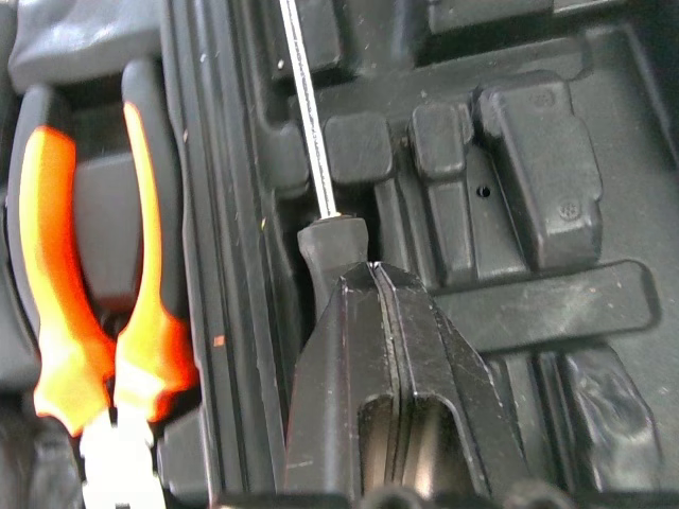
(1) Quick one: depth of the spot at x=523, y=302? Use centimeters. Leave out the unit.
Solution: 11.3
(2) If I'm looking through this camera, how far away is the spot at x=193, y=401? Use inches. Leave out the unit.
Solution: 4.3
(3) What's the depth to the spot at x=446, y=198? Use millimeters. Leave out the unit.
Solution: 108
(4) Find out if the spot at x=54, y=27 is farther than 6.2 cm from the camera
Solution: Yes.
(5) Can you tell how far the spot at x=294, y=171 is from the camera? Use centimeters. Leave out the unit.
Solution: 11.3
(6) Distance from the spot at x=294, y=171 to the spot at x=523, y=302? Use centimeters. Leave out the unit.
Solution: 7.1
